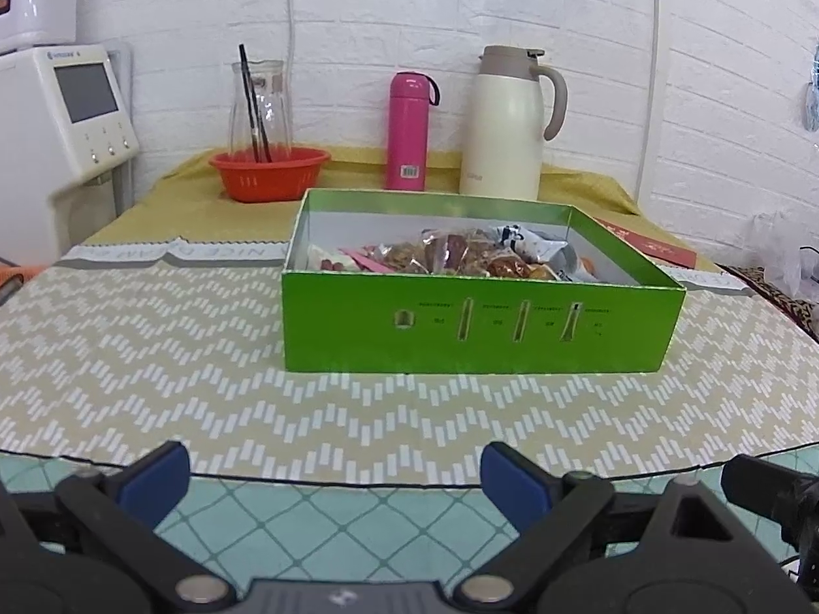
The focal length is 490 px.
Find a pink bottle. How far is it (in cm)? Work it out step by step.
Position in the image: (409, 130)
Edge pixels: (387, 129), (428, 132)
Size in pixels = √((428 - 387)² + (132 - 129)²) = 41 px
Physical size ≈ 6.3 cm
Distance from the camera = focal length × physical size / size in pixels = 490 × 6.3 / 41 = 75.3 cm
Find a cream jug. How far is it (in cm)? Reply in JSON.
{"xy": [512, 124], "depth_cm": 65.0}
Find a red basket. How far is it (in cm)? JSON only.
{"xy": [269, 174], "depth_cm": 63.7}
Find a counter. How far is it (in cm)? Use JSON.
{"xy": [135, 364], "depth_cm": 30.7}
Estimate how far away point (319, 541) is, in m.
0.195
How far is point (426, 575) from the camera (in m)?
0.180
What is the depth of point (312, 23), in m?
0.684
